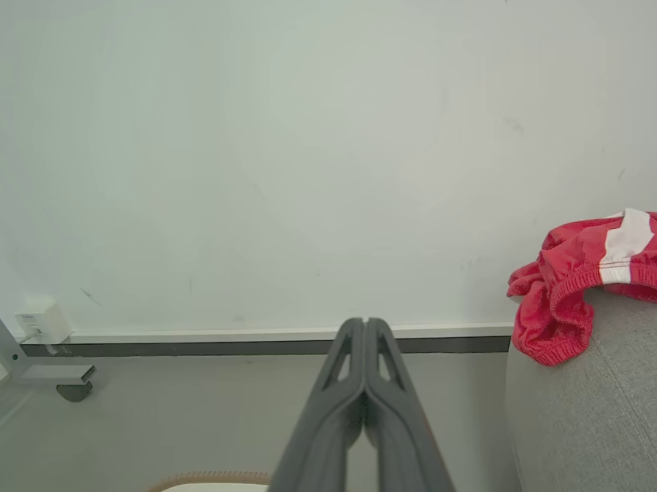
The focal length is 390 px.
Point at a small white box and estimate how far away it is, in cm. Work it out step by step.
Pixel: (43, 323)
Opposite edges: (33, 306), (56, 343)
Span in the image = sqrt((56 - 33)^2 + (343 - 306)^2) = 44 px
Real span: about 10.0 cm
Distance from the camera = focal length * real span / span in the image = 390 * 10.0 / 44 = 88.6 cm
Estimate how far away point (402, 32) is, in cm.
53.6
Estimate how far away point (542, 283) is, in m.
0.38
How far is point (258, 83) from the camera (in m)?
0.60
